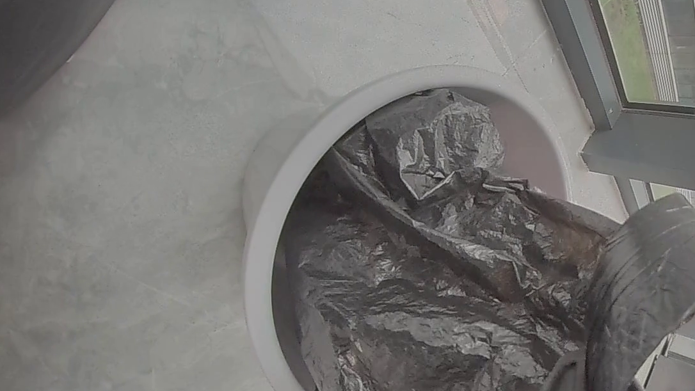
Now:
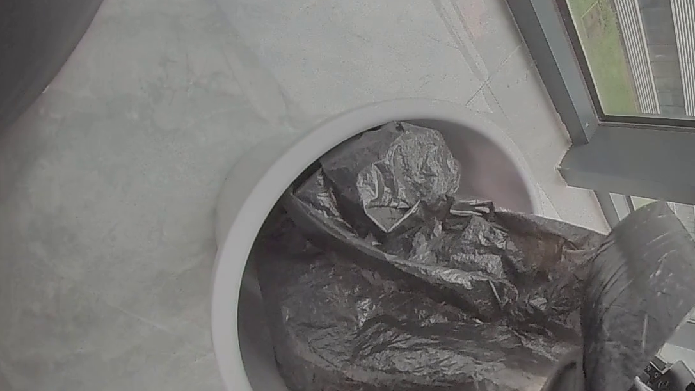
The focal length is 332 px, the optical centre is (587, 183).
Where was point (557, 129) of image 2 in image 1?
[581, 114]
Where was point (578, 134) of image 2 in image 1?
[602, 120]
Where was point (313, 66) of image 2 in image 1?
[345, 41]
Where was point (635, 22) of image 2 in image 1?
[660, 10]
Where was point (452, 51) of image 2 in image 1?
[479, 33]
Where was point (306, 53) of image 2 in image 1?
[338, 28]
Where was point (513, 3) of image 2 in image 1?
out of view
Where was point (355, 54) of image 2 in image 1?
[386, 32]
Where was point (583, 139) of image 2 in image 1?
[606, 125]
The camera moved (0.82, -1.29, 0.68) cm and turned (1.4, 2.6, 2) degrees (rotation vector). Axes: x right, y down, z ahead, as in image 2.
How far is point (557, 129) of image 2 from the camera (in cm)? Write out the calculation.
Same point in image 1: (581, 114)
Lens distortion: small
Corrected for the turn = (581, 114) rotated by (-1.4, -2.6, -2) degrees = (564, 123)
Shift in x = 564 - 557 = 7 px, too small to triangulate
Depth by eye ≈ 70.2 cm
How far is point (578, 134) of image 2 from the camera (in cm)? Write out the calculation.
Same point in image 1: (602, 120)
Lens distortion: small
Corrected for the turn = (602, 120) rotated by (-1.4, -2.6, -2) degrees = (585, 128)
Shift in x = 585 - 578 = 7 px, too small to triangulate
Depth by eye ≈ 72.3 cm
